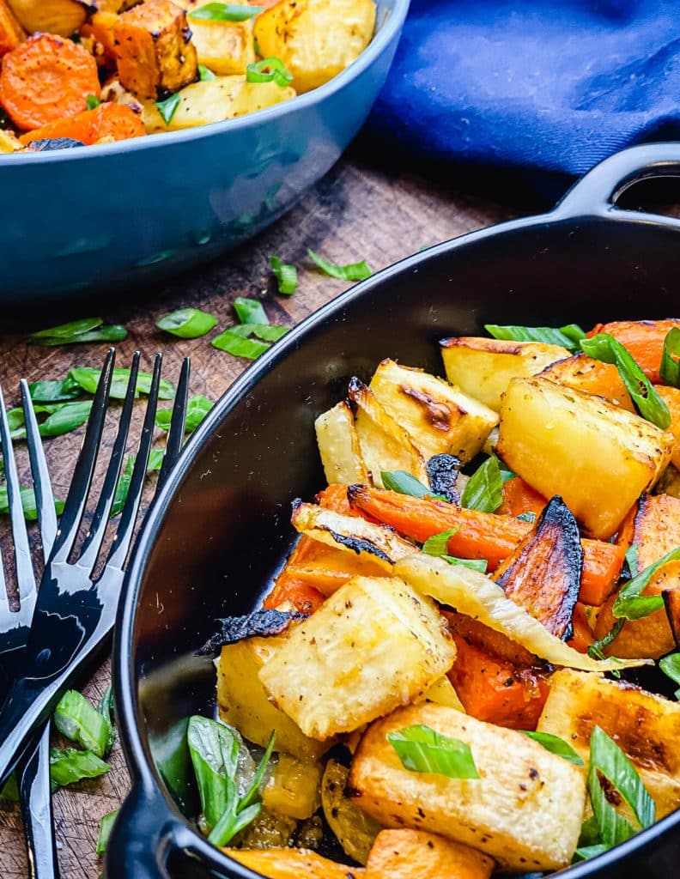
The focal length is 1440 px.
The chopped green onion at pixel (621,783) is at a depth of 263 millimetres.
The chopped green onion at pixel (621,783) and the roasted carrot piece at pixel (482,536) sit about 64 millimetres from each other.
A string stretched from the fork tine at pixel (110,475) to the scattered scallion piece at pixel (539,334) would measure 112 millimetres.
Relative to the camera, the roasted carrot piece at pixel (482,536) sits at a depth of 306 millimetres.
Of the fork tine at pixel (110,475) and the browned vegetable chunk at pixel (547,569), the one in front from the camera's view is the browned vegetable chunk.
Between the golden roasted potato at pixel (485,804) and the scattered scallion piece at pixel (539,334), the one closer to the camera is the golden roasted potato.
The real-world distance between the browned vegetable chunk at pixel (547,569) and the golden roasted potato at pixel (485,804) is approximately 54 millimetres.
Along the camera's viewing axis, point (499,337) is 360 millimetres out.
